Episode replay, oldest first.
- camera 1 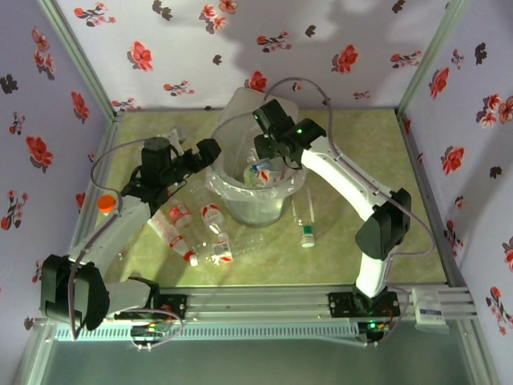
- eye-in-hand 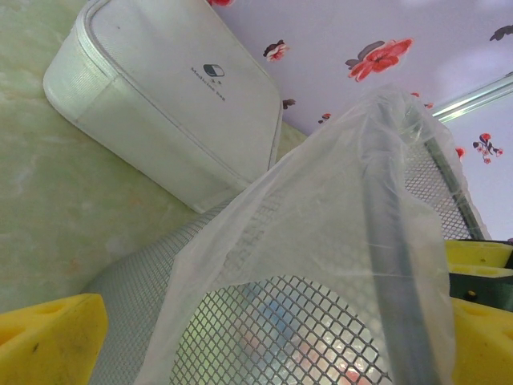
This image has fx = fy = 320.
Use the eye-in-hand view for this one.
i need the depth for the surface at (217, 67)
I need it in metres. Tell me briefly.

Relative to the camera, the surface at (217, 67) sits at a depth of 0.393 m.

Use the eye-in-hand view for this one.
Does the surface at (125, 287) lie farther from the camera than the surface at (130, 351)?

yes

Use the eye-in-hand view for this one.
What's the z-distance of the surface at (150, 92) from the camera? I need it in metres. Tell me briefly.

The surface at (150, 92) is at a depth of 0.292 m.

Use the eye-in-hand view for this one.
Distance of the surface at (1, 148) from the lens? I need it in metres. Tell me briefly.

The z-distance from the camera to the surface at (1, 148) is 0.265 m.

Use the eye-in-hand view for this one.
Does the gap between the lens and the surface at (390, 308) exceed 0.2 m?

no

